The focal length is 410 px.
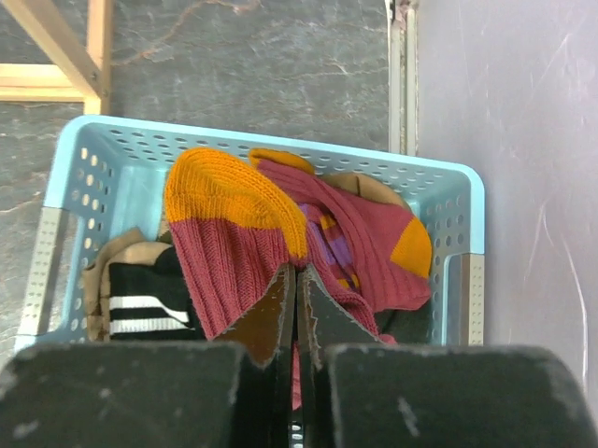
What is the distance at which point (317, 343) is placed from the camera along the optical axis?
3.03 inches

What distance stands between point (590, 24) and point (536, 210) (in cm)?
10.1

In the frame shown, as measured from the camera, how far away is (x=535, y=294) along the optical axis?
23.4cm

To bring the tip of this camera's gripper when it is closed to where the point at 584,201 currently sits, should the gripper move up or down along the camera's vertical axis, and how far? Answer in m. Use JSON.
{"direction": "up", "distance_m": 0.029}

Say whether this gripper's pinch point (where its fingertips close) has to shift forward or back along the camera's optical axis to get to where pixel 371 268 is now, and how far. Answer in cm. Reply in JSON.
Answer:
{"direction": "forward", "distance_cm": 15.1}

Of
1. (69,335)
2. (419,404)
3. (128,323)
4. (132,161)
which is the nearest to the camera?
(419,404)

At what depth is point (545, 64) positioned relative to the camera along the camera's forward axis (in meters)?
0.239

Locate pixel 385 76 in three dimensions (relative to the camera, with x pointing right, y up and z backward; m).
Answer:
(0.085, 0.145, -0.395)

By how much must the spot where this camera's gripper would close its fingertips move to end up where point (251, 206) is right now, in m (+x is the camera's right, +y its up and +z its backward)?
(-0.017, 0.024, -0.002)

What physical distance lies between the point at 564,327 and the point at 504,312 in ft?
0.163

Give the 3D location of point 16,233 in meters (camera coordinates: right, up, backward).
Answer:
(-0.230, -0.008, -0.327)

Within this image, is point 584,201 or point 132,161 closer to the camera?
point 584,201

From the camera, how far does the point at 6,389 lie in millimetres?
32

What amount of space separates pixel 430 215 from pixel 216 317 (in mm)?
246

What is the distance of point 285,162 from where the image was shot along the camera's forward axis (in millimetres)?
292

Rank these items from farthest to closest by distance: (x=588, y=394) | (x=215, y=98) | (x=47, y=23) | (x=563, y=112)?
(x=215, y=98) > (x=47, y=23) > (x=563, y=112) > (x=588, y=394)

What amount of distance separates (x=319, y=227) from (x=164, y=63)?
209 mm

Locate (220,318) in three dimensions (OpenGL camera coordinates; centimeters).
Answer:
(-3.0, -3.6, -15.3)

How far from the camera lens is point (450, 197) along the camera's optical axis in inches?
12.52

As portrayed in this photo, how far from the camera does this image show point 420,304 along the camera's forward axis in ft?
1.033

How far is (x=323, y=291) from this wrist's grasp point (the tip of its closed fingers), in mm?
38

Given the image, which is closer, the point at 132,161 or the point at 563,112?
the point at 563,112

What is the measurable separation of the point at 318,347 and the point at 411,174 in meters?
0.259

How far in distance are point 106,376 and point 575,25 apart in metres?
0.278

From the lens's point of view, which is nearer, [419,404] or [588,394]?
[419,404]

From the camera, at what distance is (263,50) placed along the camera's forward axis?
0.382 metres

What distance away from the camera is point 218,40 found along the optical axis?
37.8 cm
